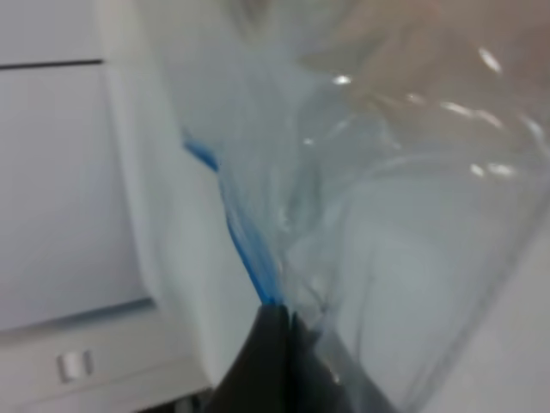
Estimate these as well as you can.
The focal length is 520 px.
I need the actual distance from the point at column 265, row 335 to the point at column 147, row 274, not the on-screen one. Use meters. Best guess: 0.624 m.
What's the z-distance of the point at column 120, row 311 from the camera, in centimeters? About 128.2 cm from the camera.
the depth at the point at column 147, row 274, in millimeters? The depth is 698 mm.
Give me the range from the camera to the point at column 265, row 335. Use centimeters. Somewhere near 9.9 cm.
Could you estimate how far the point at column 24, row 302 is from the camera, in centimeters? It's 81.0 cm away.
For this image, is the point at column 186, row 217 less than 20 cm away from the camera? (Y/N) N
